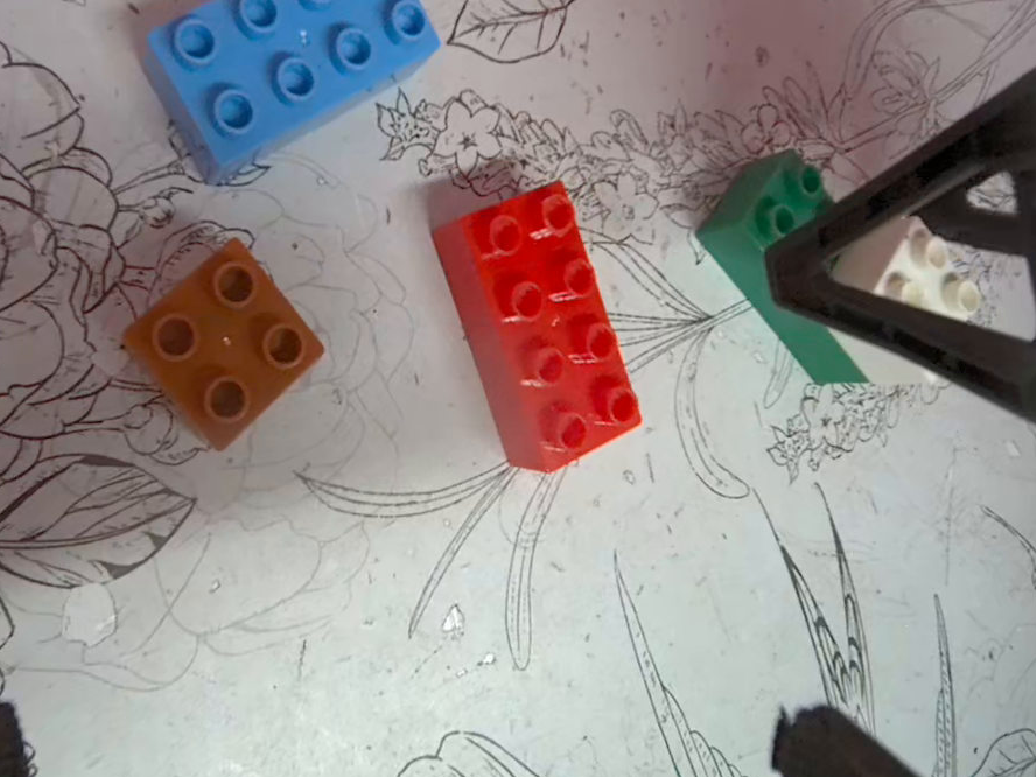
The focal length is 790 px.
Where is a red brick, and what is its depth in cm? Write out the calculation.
Pixel: (541, 319)
Edge pixels: (497, 204), (582, 456)
Size in the image = √((582 − 497)² + (456 − 204)²) = 266 px
True size ≈ 6.3 cm
Distance from the camera = focal length × true size / size in the image = 790 × 6.3 / 266 = 18.7 cm
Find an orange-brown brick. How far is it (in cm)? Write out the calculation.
Pixel: (223, 343)
Edge pixels: (165, 395), (285, 297)
Size in the image = √((285 − 165)² + (395 − 297)²) = 155 px
True size ≈ 3.2 cm
Distance from the camera = focal length × true size / size in the image = 790 × 3.2 / 155 = 16.3 cm
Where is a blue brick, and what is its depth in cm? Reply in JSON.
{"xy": [292, 48], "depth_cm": 18.1}
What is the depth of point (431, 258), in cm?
21.1
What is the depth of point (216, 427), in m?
0.168
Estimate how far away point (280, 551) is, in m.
0.190
